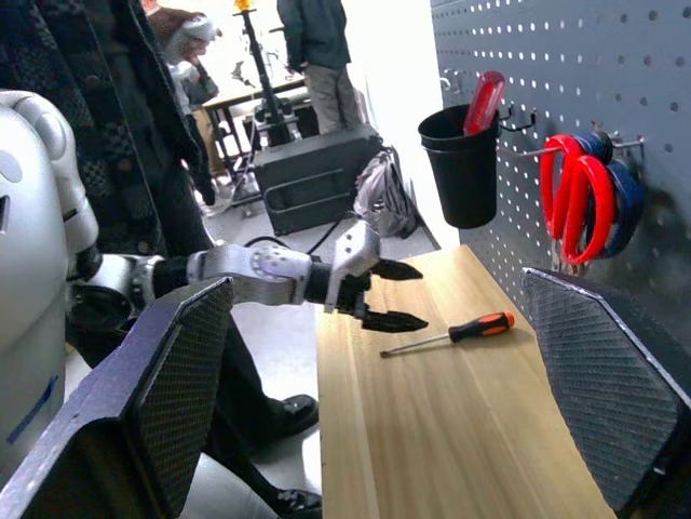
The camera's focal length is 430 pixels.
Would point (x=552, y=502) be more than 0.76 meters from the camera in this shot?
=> no
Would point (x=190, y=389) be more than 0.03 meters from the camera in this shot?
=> yes
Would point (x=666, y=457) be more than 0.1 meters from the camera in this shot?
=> no
